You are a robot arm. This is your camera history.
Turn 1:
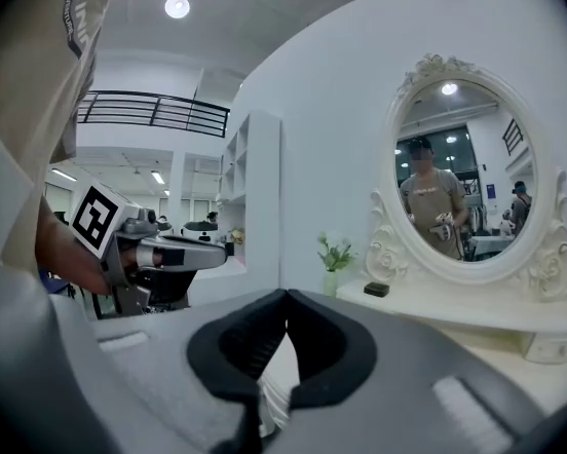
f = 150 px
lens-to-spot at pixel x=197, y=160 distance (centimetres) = 294.6
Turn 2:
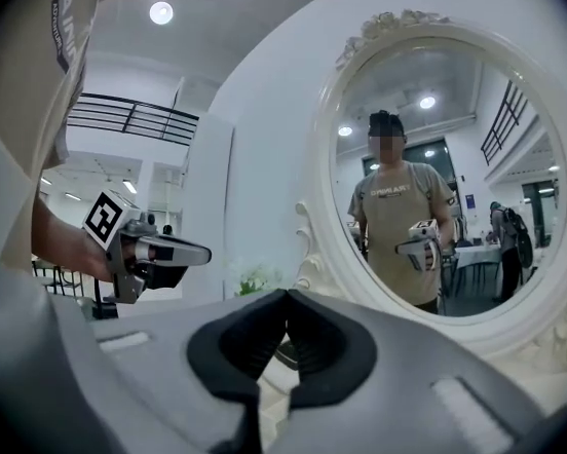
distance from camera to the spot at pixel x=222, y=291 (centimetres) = 91.8
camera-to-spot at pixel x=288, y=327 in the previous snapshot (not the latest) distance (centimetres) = 10.4
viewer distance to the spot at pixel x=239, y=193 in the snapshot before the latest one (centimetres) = 106.1
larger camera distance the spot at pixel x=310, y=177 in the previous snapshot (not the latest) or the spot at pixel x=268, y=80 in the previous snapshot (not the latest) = spot at pixel x=268, y=80 in the previous snapshot (not the latest)
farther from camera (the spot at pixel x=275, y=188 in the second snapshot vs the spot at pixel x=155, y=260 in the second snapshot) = spot at pixel x=275, y=188 in the second snapshot
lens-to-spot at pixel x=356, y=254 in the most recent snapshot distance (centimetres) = 27.4
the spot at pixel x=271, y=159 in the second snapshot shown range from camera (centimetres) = 56.4
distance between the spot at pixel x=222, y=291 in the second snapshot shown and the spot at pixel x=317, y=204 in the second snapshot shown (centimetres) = 88.1
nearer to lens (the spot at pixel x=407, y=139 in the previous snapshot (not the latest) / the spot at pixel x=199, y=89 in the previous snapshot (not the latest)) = spot at pixel x=407, y=139 in the previous snapshot (not the latest)
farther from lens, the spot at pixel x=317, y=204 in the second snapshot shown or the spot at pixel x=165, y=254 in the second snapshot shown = spot at pixel x=317, y=204 in the second snapshot shown
